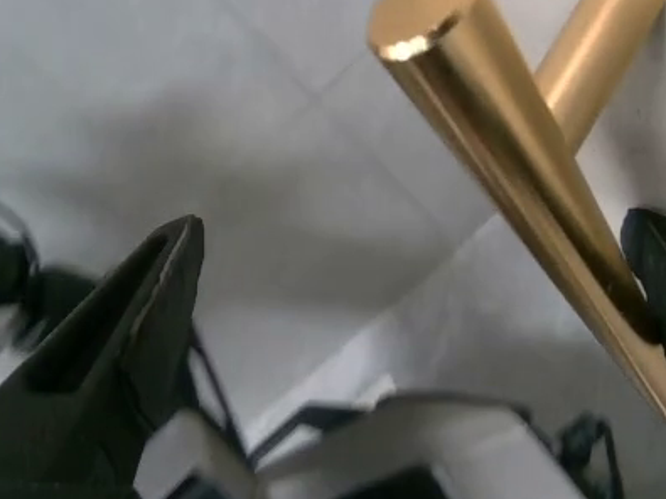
- What distance separates the spot at pixel (255, 51) from the camera?
- 22.6 inches
- is the spot at pixel (238, 235) closer than 10 inches to the camera
(yes/no)
- no
- Which of the spot at pixel (376, 241) and the spot at pixel (513, 452) is at the greater distance from the camera?
- the spot at pixel (376, 241)
- How much larger is the depth of the spot at pixel (493, 262) than that of the spot at pixel (252, 186)?
- 6.9 inches
- Say the depth of the spot at pixel (221, 128).
- 24.7 inches
